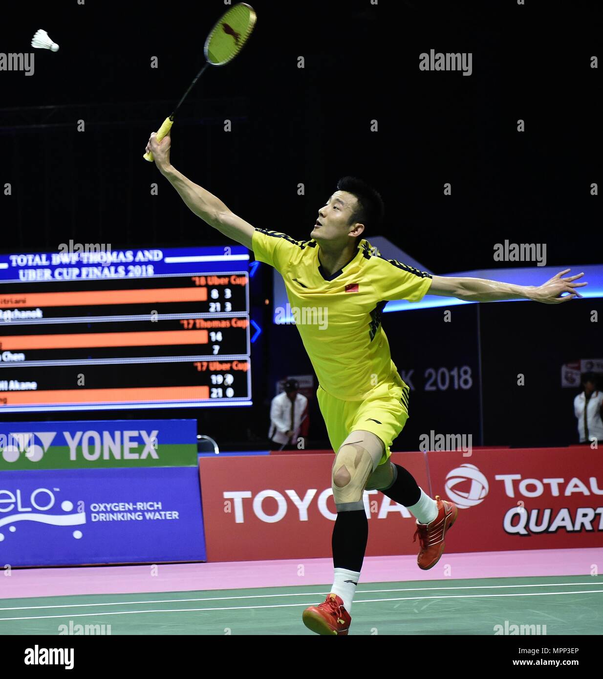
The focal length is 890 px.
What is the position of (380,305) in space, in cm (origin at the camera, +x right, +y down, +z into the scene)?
(40, -17, 449)

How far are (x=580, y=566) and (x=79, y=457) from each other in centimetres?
415

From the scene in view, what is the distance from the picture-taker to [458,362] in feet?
48.5

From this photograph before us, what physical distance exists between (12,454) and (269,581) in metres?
2.57

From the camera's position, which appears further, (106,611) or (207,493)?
(207,493)

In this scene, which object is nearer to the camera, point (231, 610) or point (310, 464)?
point (231, 610)

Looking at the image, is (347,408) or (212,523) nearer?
(347,408)

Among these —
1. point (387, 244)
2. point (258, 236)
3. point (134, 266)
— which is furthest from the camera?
point (387, 244)

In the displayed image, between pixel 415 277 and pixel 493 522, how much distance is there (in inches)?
154

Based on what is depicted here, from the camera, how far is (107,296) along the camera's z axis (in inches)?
416

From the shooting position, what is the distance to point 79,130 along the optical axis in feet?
43.5

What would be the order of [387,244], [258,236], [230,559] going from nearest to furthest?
[258,236] → [230,559] → [387,244]

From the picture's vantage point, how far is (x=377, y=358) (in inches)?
178

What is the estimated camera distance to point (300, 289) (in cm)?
442

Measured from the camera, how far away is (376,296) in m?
4.35

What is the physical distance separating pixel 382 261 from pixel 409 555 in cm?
382

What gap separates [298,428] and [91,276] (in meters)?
4.40

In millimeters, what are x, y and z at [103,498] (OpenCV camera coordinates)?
(-1663, 1339, 7438)

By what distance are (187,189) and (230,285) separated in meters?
5.89

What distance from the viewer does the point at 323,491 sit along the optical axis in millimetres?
7555

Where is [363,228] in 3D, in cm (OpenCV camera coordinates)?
(31, -56, 447)

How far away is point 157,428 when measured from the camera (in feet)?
25.2

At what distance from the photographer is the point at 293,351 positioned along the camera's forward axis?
16.7 m
